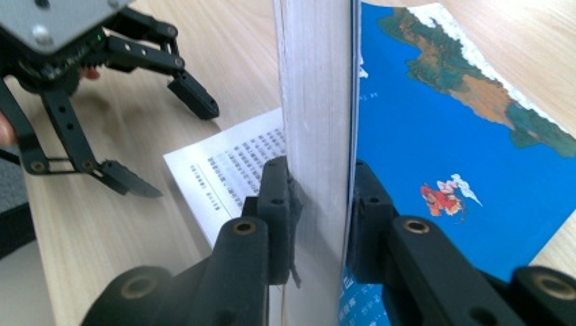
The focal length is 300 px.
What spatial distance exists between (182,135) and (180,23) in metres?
0.130

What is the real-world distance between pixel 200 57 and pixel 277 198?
23.8cm

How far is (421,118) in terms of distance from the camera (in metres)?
0.245

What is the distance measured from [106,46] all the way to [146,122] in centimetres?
7.5

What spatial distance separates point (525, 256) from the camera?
7.75 inches

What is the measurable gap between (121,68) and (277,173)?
0.180 m

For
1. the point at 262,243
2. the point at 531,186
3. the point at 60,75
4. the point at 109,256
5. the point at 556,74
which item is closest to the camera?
the point at 262,243

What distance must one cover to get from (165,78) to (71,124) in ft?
0.372

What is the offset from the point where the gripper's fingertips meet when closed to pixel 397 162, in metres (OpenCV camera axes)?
(0.076, -0.007, 0.115)

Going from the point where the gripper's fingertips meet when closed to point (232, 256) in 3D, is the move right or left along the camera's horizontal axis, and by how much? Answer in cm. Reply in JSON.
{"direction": "left", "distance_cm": 2.0}

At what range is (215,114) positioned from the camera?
23.3 cm

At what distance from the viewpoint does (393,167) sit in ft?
0.738

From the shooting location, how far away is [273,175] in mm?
92

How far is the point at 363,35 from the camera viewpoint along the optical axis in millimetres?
284

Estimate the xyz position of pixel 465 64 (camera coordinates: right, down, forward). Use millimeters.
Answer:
(164, -90, 270)

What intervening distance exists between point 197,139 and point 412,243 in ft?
0.676

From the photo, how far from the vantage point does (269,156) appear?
0.723ft

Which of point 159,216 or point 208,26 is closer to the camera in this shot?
point 159,216

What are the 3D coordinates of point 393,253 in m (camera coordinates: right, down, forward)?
(0.025, 0.021, 0.069)

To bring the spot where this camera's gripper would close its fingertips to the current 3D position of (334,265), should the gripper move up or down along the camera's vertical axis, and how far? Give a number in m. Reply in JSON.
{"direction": "down", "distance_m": 0.026}

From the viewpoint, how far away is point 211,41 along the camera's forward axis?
0.934ft

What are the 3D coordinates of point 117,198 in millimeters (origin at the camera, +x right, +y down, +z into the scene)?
(-125, 27, 216)

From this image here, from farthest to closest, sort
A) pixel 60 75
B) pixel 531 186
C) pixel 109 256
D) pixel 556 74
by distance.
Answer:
pixel 556 74, pixel 531 186, pixel 109 256, pixel 60 75

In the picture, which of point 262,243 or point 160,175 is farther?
point 160,175

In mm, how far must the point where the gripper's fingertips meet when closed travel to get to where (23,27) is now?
132

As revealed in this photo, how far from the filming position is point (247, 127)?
0.232m
